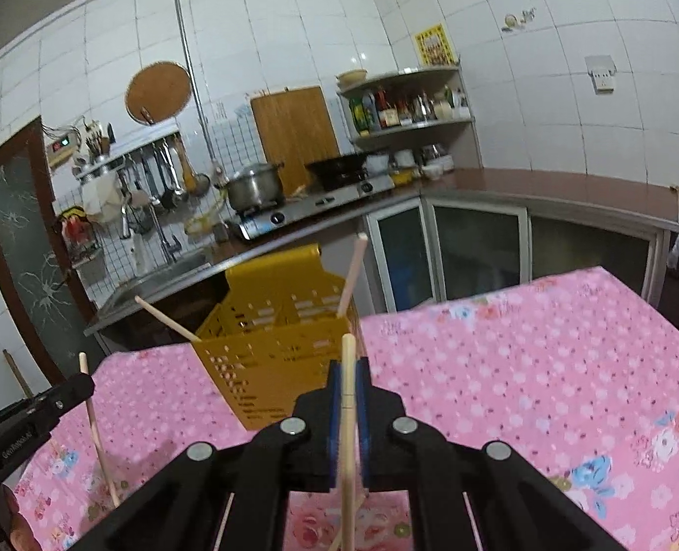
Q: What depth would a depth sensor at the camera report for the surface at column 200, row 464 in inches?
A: 2 inches
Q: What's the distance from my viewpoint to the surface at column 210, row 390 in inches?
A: 15 inches
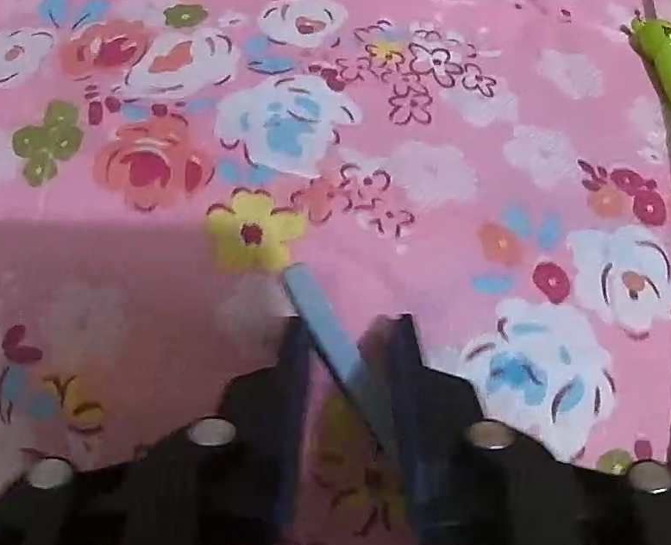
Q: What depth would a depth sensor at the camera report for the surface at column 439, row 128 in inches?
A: 6 inches
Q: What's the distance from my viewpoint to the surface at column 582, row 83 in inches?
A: 7 inches
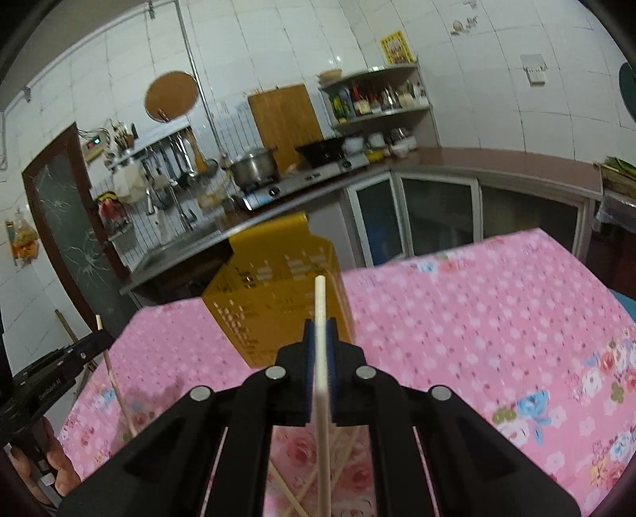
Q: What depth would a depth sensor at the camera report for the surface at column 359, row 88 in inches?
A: 55 inches
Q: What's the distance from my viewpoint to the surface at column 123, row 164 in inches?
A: 41 inches
